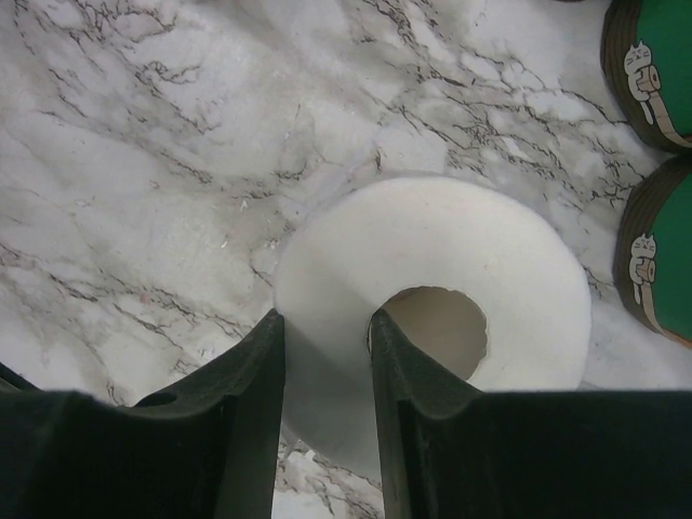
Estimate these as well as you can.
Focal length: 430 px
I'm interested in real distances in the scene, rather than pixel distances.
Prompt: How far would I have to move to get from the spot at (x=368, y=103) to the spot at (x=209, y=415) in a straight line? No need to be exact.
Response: ~21cm

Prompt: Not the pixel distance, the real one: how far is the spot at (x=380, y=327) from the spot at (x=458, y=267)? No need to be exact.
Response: ~3cm

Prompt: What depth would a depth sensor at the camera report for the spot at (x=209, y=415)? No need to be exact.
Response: ~6cm

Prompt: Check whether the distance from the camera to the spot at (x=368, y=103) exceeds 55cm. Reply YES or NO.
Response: NO

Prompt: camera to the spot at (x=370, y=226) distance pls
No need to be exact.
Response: ~13cm

